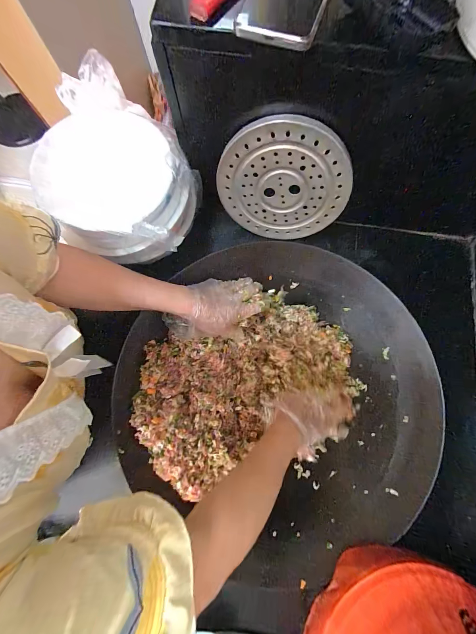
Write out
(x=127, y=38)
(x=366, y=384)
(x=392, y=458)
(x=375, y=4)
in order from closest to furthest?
1. (x=375, y=4)
2. (x=392, y=458)
3. (x=366, y=384)
4. (x=127, y=38)

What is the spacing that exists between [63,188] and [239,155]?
248 millimetres

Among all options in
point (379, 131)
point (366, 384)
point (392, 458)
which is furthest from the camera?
point (366, 384)

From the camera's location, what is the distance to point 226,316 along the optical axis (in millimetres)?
444

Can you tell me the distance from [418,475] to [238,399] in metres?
0.32

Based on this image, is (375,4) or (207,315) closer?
(375,4)

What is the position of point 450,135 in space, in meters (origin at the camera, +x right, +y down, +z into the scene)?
(0.256, -0.219, 0.312)

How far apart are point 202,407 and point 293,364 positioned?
0.20 meters

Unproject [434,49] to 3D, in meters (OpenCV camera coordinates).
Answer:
(0.191, -0.260, 0.253)

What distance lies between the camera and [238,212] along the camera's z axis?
0.48m

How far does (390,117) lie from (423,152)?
0.213ft

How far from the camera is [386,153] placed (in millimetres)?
358

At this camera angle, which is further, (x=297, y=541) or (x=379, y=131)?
(x=297, y=541)

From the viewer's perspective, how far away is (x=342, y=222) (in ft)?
1.51

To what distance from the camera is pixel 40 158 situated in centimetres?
39.0

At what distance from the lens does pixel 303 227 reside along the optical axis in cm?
47.8

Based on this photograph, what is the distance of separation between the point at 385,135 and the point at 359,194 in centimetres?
8.8

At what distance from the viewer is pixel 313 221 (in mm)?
461

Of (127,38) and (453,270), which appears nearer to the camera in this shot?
(453,270)

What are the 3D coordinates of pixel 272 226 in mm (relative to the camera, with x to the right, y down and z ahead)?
(66, -169, 493)

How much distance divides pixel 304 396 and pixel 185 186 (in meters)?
0.41

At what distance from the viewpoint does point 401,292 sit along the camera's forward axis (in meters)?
0.47

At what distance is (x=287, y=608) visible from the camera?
0.40 m
